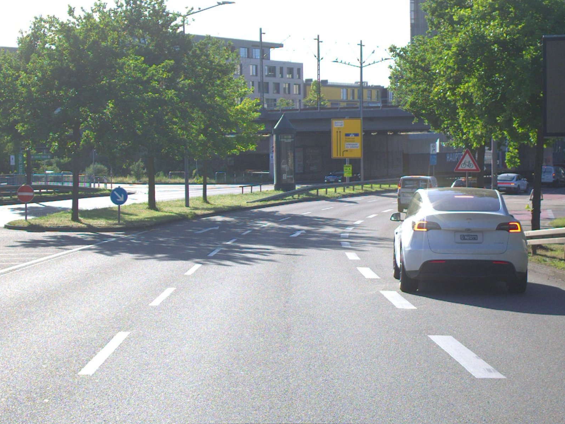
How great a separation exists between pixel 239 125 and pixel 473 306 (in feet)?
155

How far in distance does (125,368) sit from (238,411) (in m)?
2.18

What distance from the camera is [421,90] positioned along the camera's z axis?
4124 cm

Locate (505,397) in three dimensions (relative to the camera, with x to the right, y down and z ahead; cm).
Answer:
(170, 141, 926)

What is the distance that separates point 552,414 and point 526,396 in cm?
81

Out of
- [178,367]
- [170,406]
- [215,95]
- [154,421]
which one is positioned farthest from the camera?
[215,95]

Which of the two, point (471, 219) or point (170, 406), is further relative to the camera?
point (471, 219)

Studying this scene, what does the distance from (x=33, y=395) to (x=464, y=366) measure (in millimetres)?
4008

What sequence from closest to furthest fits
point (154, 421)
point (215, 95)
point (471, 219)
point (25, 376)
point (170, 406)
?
point (154, 421) < point (170, 406) < point (25, 376) < point (471, 219) < point (215, 95)

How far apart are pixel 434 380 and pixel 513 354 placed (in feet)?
6.53

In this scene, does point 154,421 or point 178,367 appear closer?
point 154,421

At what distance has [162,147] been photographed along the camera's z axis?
166ft

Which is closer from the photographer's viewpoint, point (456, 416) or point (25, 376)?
point (456, 416)

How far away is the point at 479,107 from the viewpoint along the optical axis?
3230 cm

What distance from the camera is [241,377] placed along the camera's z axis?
10127 mm

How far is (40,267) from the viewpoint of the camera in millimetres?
23287

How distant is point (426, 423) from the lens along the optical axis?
27.2 ft

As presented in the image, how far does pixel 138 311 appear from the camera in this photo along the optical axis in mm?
15559

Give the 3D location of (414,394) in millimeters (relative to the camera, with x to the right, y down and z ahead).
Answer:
(1030, 1414, 9448)

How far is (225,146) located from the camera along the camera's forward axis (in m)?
62.6

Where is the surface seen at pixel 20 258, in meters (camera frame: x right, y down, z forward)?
(-5.52, 0.97, 25.55)

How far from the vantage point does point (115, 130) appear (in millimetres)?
40766

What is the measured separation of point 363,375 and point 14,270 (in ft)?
43.6
